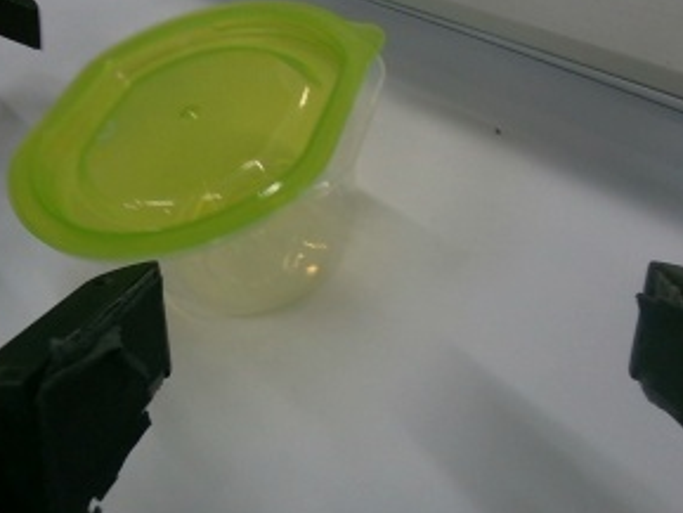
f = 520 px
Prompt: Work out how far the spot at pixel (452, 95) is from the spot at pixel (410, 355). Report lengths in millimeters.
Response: Roughly 118 millimetres

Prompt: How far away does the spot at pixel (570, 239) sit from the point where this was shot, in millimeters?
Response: Roughly 166 millimetres

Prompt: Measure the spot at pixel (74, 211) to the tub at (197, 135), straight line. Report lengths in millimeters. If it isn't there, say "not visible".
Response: Roughly 40 millimetres

